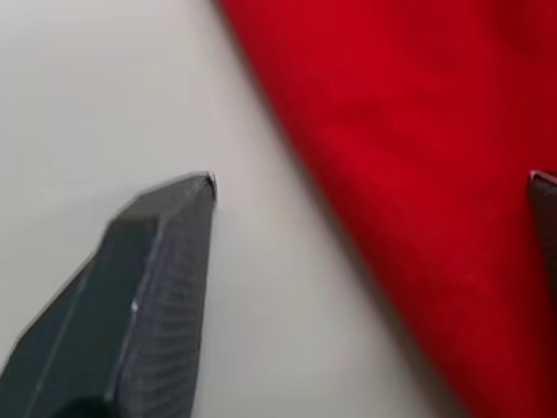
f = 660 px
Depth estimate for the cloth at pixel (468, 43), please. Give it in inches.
about 4.3 inches
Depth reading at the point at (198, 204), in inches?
about 3.2 inches
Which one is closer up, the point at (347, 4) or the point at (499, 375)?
the point at (499, 375)
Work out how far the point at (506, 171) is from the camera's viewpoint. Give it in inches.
about 3.8 inches
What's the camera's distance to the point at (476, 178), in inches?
about 3.8 inches
